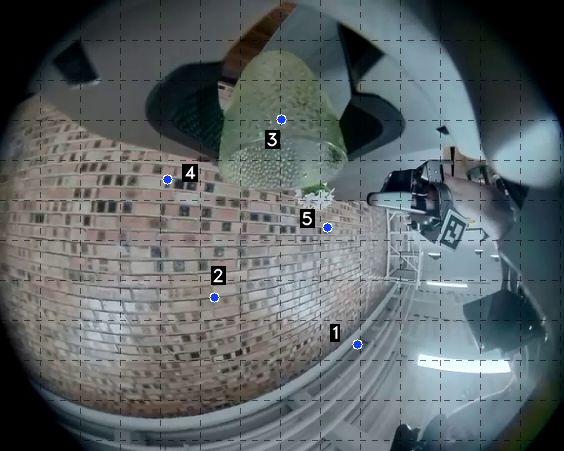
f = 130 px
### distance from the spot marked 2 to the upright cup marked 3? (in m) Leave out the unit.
0.703

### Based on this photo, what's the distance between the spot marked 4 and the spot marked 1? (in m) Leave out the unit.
2.718

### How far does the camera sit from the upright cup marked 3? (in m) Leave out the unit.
0.049

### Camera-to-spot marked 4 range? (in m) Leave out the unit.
0.461

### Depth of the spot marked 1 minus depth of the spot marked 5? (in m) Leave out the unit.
0.409

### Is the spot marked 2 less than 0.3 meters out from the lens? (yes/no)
no

